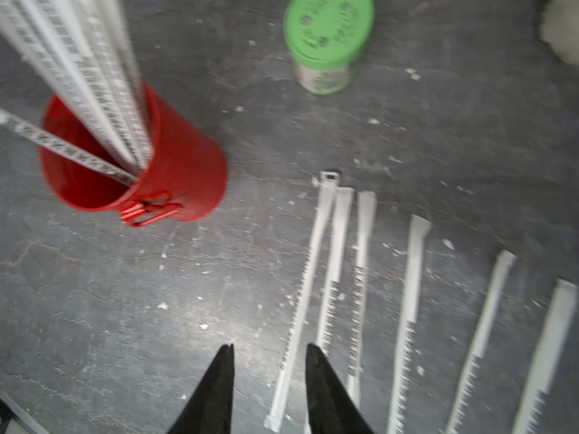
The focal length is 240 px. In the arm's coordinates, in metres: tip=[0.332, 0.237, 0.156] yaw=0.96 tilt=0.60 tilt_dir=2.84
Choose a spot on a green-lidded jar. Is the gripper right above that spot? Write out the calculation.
Green-lidded jar: at (327, 26)
Where the gripper would land: (303, 290)
Error right in the picture ≈ 0.024 m
Error up in the picture ≈ 0.204 m
Picture right, in the arm's axes = (cos(yaw), sin(yaw)) = (cos(0.96), sin(0.96)) = (0.574, 0.819)
Picture up, in the arm's axes = (-sin(yaw), cos(yaw)) = (-0.819, 0.574)
Move = error right × picture right + error up × picture up = 0.024 × (0.574, 0.819) + 0.204 × (-0.819, 0.574) = (-0.153, 0.137) m
New position = tip + move = (0.332, 0.237) + (-0.153, 0.137) = (0.179, 0.374) m
Distance to move = √((-0.153)² + 0.137²) = 0.205 m
Lined up (within 0.02 m)? 0.205 ≥ 0.02, so no
